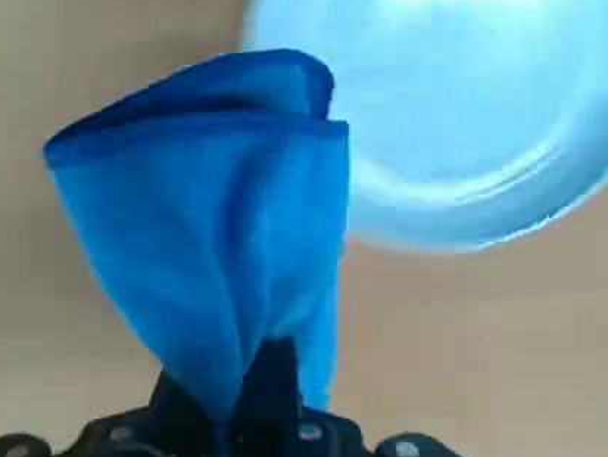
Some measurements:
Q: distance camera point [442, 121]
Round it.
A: 29cm
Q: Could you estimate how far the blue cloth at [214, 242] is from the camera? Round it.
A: 13cm
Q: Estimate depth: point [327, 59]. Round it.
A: 28cm
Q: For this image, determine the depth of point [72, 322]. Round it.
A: 36cm
